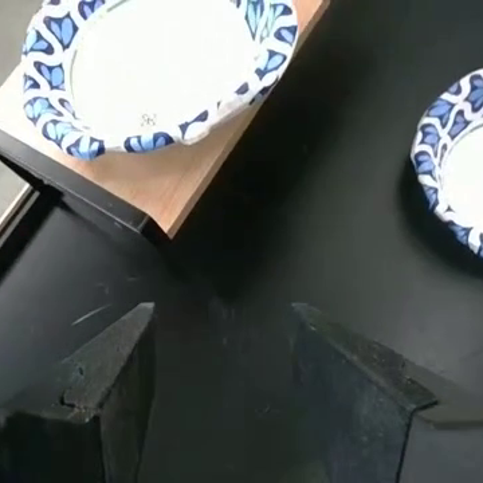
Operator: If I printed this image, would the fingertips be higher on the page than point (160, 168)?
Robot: no
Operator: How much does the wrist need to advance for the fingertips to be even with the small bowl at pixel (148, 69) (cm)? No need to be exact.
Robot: 24
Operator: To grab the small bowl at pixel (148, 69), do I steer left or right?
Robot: left
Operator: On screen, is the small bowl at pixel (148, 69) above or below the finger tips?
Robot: above
